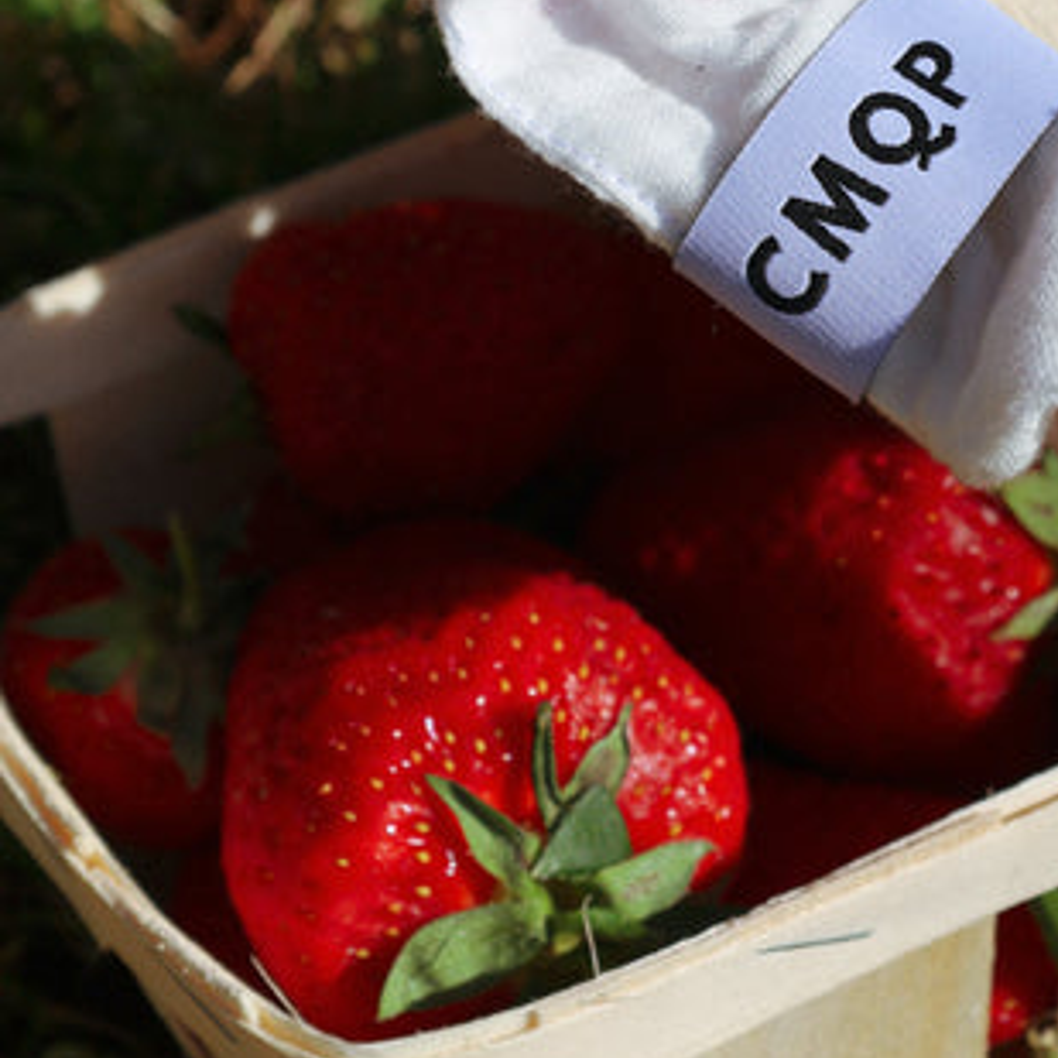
Distance of the fabric label tag at pixel (874, 169) from the lens, in centimeters? A rough figure will do. Answer in JSON. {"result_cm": 38}
What's the fabric label tag at pixel (874, 169)'s width, in centimeters? A rough figure will do. Answer in JSON. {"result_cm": 2}
